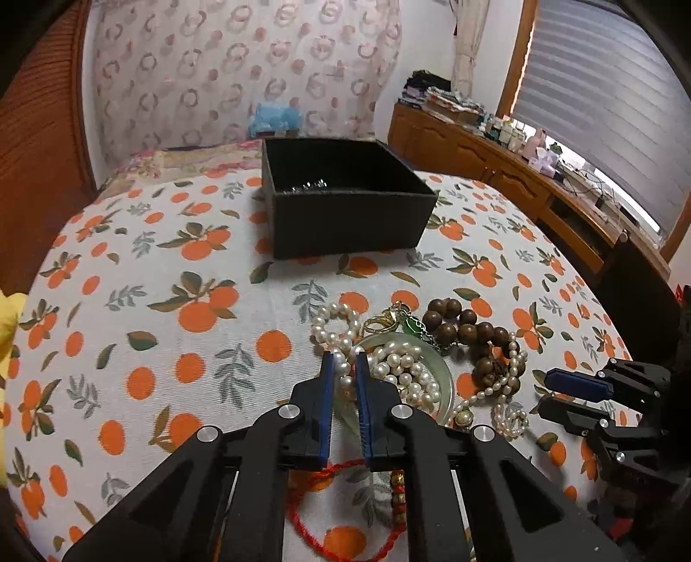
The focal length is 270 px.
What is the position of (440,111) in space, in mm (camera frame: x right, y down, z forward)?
(663, -1271, 1443)

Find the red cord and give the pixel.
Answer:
[346, 536]

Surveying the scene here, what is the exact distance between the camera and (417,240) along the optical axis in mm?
226

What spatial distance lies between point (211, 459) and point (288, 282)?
14.0cm

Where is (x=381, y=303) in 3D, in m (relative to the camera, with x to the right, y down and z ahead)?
(0.026, 0.007, 0.186)

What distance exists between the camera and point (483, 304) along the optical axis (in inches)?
8.06

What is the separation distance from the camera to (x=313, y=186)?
27.4cm

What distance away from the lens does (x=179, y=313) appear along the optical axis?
0.492 feet

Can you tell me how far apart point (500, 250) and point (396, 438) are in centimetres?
27.8

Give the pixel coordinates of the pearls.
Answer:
(343, 368)

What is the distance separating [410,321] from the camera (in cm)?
17.3

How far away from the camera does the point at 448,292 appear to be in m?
0.206

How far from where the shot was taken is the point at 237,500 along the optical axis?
41mm

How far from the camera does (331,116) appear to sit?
1734mm

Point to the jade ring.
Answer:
(447,381)

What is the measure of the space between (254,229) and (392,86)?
2.271 meters

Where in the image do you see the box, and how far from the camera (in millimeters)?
(346, 229), 192 millimeters

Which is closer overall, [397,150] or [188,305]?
[188,305]

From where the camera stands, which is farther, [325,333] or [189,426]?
[325,333]

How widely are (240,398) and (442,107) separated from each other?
6.459 ft

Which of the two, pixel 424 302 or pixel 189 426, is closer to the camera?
pixel 189 426
